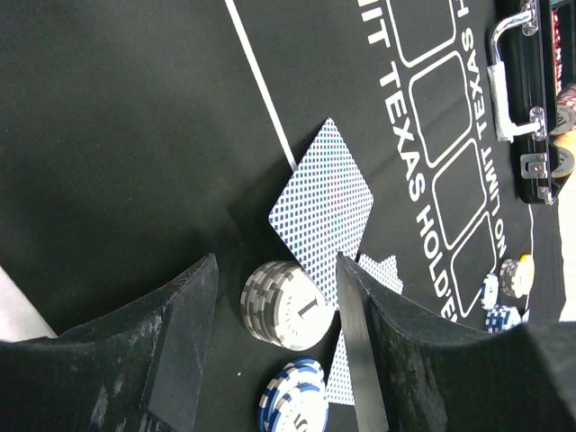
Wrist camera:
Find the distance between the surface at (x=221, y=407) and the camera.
0.16 m
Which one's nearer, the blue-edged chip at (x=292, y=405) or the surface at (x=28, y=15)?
the surface at (x=28, y=15)
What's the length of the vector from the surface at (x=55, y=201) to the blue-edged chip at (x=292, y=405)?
0.14 m
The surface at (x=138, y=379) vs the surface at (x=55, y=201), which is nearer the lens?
the surface at (x=138, y=379)
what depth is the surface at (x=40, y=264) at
0.11 m
